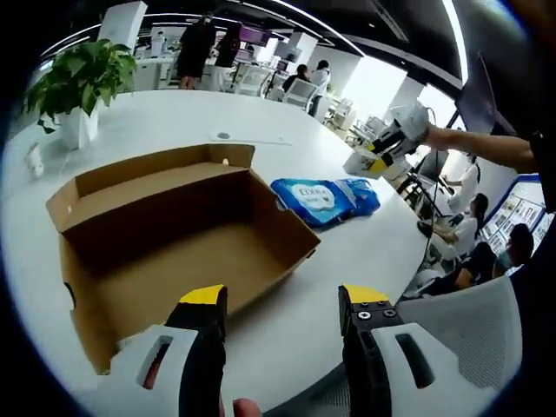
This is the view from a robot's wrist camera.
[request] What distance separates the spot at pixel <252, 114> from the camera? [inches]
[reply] Looks like 28.3 in.
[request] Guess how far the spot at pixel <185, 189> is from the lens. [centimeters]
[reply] It's roughly 20.9 cm from the lens.
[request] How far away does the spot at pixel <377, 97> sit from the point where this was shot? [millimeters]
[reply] The depth is 3929 mm.
